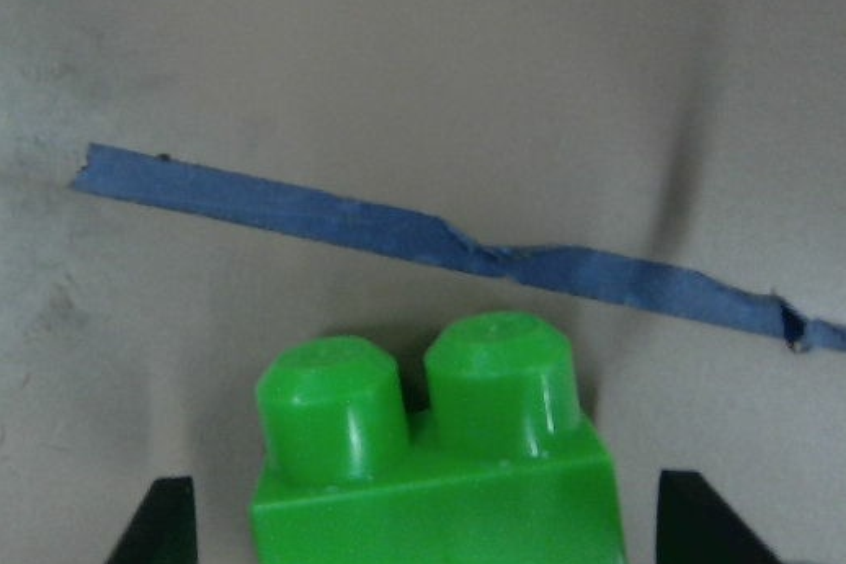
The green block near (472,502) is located 34 millimetres from the end effector's fingertips.
